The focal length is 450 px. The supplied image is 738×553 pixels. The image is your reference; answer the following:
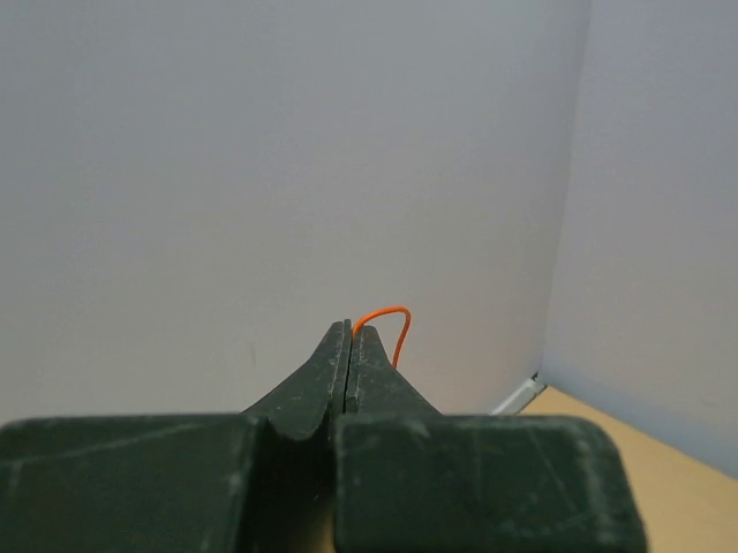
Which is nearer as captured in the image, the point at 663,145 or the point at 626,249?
the point at 663,145

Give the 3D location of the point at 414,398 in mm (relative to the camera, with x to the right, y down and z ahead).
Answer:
(8, 22, 86)

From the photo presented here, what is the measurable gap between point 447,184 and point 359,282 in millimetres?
147

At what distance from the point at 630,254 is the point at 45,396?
70.2 cm

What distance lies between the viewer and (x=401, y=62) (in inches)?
15.29

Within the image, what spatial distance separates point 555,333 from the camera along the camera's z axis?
800 millimetres

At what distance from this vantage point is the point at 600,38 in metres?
0.584

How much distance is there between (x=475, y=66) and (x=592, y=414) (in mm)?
584

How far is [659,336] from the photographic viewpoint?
2.181 feet

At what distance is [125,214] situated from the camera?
28.1 centimetres

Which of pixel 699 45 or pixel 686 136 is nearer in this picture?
pixel 699 45

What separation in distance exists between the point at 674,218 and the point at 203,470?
2.320ft

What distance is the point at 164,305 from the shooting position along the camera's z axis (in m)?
0.317

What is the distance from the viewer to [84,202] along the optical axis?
0.865 ft

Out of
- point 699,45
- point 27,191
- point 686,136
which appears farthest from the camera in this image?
point 686,136

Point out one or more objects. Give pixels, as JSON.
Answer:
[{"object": "orange cable", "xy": [386, 311]}]

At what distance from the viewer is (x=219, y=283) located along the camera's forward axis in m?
0.341

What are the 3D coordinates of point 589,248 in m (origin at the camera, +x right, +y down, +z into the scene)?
(0.338, -0.054, 0.698)
